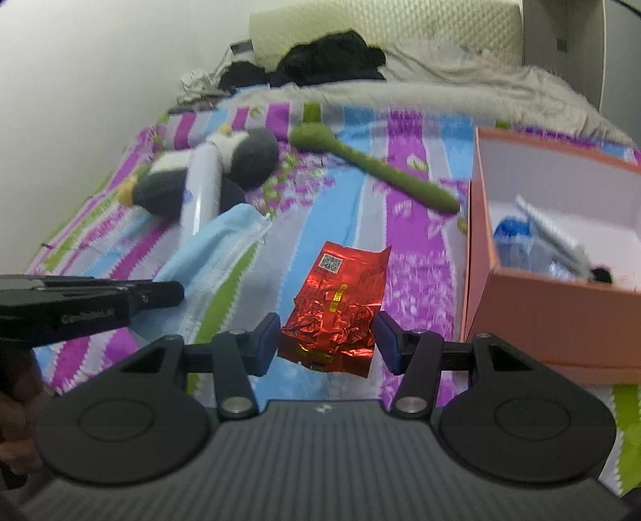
1. Can you tell how far the spot at (360, 188) is from the camera?
(1) 9.0 inches (2) 19.3 inches (3) 41.3 inches (4) 88.1 inches
(2) 19.3 inches
2. Can you tell how far the spot at (210, 120) is from the camera?
(1) 19.7 inches (2) 30.3 inches
(2) 30.3 inches
3. Can you tell how far the spot at (457, 237) is from the camera?
(1) 14.1 inches (2) 21.2 inches
(1) 14.1 inches
4. Can you tell how far the spot at (269, 393) is from the camera?
(1) 13.2 inches (2) 6.6 inches (3) 9.3 inches
(3) 9.3 inches
5. Can you tell how far the spot at (383, 51) is from the camera?
(1) 55.9 inches (2) 27.4 inches (3) 39.1 inches (4) 19.2 inches
(3) 39.1 inches
6. Can you tell how far the spot at (377, 216) is from the camera?
(1) 29.0 inches (2) 16.7 inches
(2) 16.7 inches
